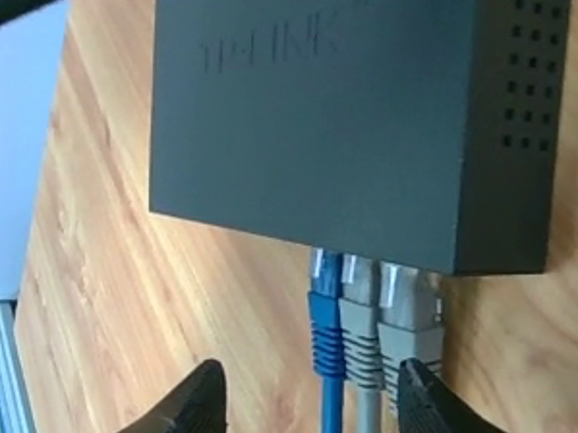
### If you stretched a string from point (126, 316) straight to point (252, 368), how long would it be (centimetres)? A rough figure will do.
Around 13 centimeters, point to point.

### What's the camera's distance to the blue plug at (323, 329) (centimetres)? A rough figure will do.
Somewhere near 19 centimeters.

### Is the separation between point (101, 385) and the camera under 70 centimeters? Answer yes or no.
Yes.

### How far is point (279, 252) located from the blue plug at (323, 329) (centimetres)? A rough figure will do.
I get 6 centimeters.

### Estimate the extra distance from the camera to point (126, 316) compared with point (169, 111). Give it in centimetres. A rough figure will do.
Roughly 12 centimeters farther from the camera.

